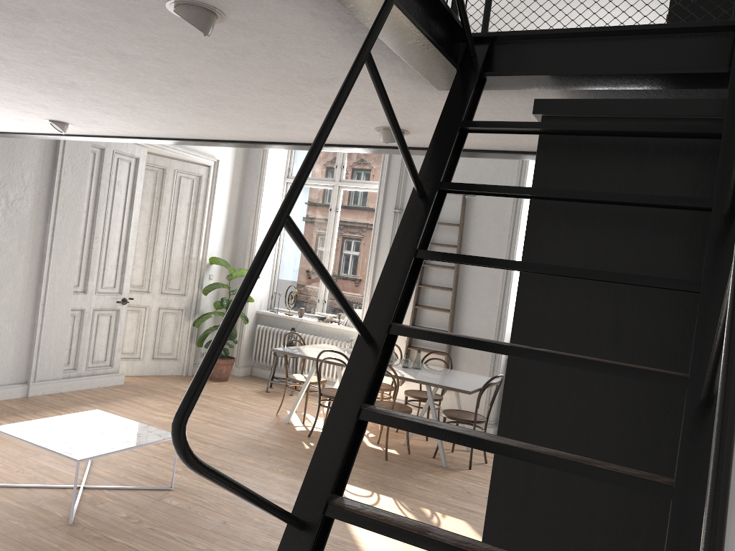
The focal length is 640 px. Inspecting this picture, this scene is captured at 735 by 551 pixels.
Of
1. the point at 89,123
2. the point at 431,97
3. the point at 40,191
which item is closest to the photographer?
the point at 431,97

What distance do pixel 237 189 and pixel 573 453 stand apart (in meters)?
7.65

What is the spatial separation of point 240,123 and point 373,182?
5.22 metres

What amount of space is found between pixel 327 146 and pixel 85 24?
177cm

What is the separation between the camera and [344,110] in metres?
2.92

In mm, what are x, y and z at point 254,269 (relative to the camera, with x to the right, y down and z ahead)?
(-216, -22, 1218)

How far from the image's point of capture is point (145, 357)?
8.14 meters

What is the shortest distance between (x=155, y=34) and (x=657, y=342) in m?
1.92

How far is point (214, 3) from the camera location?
1.85 meters

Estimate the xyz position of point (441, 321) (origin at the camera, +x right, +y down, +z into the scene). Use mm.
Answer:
(885, 482, 7653)

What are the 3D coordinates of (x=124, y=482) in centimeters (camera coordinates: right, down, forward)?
(-174, 145, 456)

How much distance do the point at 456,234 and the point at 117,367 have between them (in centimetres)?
431

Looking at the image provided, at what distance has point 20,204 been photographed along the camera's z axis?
6.15 m

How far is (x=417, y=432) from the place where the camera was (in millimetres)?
1543

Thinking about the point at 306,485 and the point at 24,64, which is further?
the point at 24,64

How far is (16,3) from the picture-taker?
2.08m

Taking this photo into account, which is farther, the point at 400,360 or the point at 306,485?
the point at 400,360

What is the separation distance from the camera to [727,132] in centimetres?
166

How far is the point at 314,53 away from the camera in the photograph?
2178mm

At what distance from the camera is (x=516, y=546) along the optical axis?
2.03 meters

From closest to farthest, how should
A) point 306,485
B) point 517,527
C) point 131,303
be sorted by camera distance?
point 306,485 < point 517,527 < point 131,303

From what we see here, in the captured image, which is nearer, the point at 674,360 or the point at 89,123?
the point at 674,360

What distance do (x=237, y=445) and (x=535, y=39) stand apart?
4680 mm
